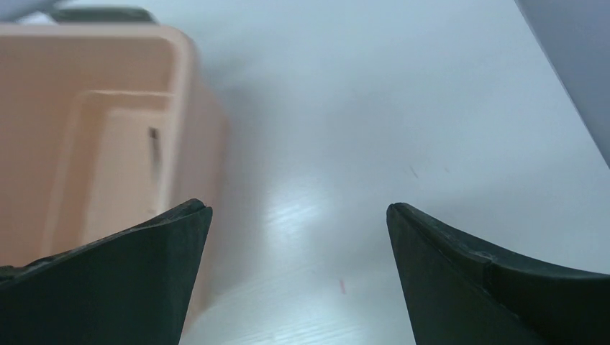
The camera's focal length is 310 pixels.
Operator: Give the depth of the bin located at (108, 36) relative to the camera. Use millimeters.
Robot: Roughly 252 mm from the viewpoint.
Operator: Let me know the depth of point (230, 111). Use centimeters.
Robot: 37.9 cm, roughly.
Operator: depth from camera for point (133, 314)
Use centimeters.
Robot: Estimated at 8.4 cm.
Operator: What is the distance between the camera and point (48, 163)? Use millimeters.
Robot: Point (48, 163) sits about 338 mm away.
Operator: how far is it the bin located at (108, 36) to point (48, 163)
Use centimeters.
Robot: Roughly 17.9 cm in a straight line.
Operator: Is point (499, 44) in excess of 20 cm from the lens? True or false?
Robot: True
